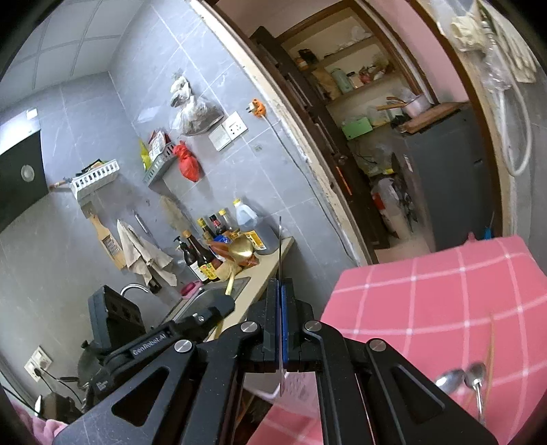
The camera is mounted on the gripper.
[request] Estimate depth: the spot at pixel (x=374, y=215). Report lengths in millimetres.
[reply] Its depth is about 1485 millimetres.
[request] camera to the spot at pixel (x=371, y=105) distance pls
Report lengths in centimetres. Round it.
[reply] Around 150 centimetres.
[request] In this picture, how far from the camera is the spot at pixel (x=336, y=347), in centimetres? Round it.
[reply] Close to 6 centimetres.
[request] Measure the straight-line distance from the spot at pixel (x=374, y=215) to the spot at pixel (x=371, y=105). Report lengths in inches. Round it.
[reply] I get 40 inches.
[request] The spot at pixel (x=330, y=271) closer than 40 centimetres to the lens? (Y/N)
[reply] N
